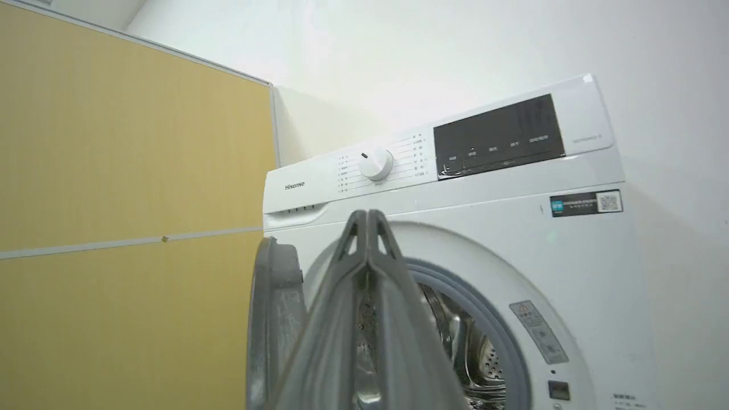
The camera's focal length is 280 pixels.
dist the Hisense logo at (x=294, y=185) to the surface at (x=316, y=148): 23.3 inches
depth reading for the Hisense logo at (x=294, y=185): 22.4 inches
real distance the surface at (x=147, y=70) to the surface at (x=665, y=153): 57.8 inches
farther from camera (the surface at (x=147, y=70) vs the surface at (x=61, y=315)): The surface at (x=147, y=70)
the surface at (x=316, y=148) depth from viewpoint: 44.4 inches
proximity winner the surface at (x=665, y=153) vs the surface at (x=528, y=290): The surface at (x=528, y=290)
